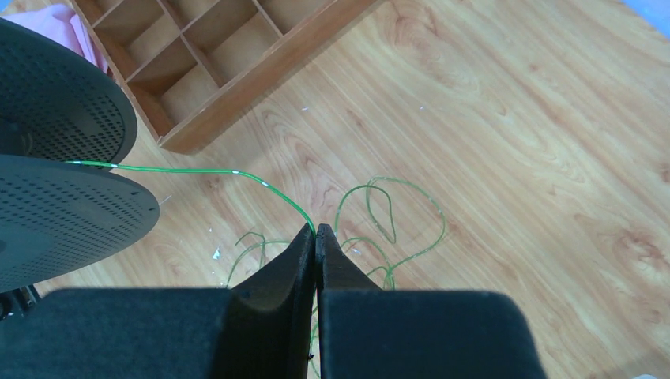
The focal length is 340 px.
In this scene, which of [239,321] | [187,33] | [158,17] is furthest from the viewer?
[158,17]

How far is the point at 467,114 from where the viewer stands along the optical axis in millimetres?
343

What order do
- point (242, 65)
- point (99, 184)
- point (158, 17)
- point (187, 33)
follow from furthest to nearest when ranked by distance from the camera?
1. point (158, 17)
2. point (242, 65)
3. point (187, 33)
4. point (99, 184)

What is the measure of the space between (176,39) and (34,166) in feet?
0.957

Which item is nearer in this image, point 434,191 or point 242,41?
point 434,191

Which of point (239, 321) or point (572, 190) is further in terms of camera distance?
point (572, 190)

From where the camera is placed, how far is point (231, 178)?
390 millimetres

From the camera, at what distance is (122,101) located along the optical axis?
0.195m

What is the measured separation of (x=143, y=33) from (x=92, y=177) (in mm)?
369

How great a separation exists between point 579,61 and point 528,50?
4.7 centimetres

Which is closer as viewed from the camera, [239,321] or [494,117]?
[239,321]

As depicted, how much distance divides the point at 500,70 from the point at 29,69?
365 mm

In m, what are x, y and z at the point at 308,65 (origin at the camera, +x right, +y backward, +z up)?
(-0.026, -0.382, 0.137)

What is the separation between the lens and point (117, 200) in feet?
0.555

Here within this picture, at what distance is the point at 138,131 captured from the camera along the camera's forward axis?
16.57 inches

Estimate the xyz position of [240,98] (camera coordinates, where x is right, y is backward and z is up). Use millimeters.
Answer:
(-100, -371, 98)

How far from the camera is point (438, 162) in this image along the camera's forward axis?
345mm

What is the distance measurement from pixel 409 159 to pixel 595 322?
22.5 centimetres

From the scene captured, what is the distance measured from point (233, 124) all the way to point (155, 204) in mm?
217

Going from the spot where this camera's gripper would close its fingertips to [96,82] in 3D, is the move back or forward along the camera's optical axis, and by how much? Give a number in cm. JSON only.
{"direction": "forward", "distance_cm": 2.6}

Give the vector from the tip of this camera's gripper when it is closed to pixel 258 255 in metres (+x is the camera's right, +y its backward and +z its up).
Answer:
(-0.075, -0.227, -0.056)

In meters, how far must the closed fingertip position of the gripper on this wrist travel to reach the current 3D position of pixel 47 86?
0.152

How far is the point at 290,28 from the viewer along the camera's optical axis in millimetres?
387

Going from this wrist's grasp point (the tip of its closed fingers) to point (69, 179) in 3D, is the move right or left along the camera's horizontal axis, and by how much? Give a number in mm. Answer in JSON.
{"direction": "left", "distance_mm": 101}

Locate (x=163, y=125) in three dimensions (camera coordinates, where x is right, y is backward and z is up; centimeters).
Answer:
(-19.1, -38.6, 7.0)

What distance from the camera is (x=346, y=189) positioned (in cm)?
36.2

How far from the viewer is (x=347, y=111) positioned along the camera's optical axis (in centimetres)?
36.8
